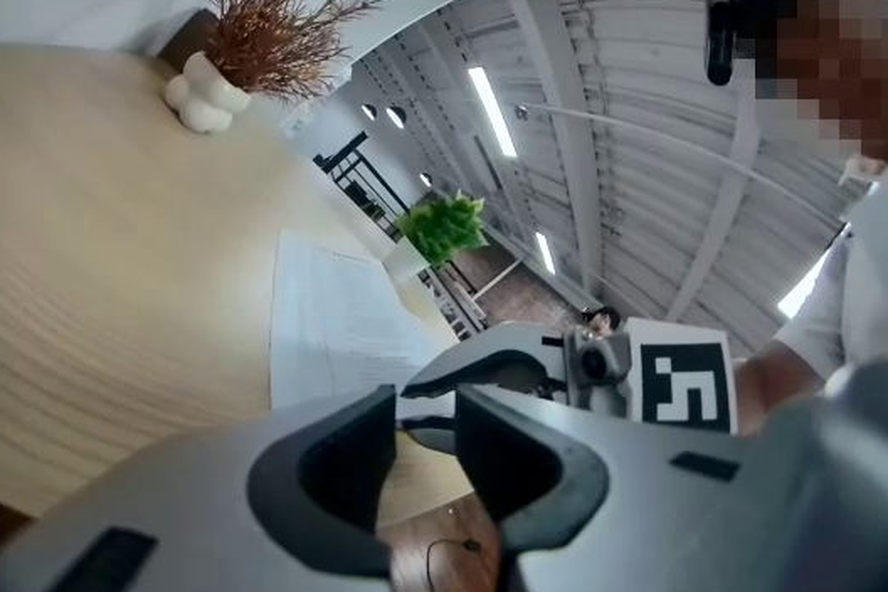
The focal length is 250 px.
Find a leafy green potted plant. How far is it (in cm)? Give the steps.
Pixel: (439, 227)
Edge pixels: (389, 255), (476, 215)
Size in pixels = sqrt((476 - 389)**2 + (255 - 215)**2) = 96 px
Actual size ~ 24.3 cm
Distance from the camera = focal length * actual size / size in pixels = 250 * 24.3 / 96 = 63.3 cm
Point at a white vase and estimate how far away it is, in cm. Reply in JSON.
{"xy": [406, 261], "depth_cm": 63.7}
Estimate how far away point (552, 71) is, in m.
1.730
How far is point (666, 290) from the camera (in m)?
2.650
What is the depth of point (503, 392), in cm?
9.4
